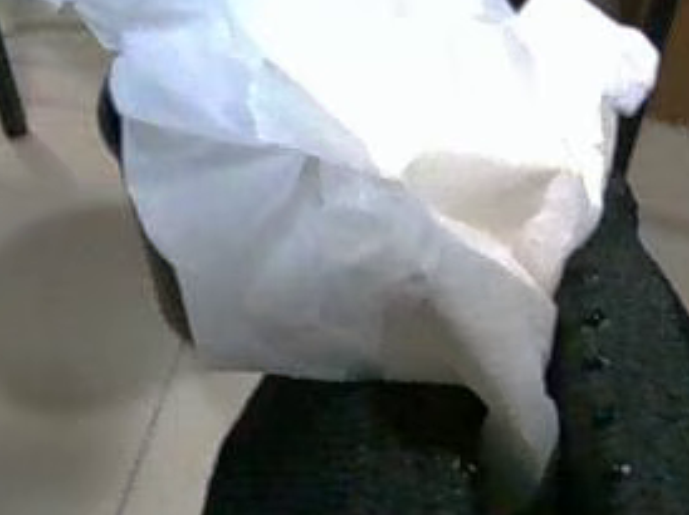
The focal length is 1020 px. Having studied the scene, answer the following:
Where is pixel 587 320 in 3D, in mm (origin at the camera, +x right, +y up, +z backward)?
(15, -4, -65)

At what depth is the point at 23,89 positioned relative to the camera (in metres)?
1.294

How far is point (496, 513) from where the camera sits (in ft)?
0.209

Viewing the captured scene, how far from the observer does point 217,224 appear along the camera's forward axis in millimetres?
65

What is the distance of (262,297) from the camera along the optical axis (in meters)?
0.064

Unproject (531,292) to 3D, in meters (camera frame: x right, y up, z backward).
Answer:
(0.012, -0.002, -0.063)

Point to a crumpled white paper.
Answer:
(350, 126)

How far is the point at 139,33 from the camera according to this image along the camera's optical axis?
0.231ft

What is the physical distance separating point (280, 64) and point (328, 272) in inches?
0.62

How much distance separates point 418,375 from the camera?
6.3 centimetres

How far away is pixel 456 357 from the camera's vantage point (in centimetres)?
6.2

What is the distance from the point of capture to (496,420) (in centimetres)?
6.2

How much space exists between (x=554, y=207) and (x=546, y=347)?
0.010 meters

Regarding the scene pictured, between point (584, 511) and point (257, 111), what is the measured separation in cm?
3.1
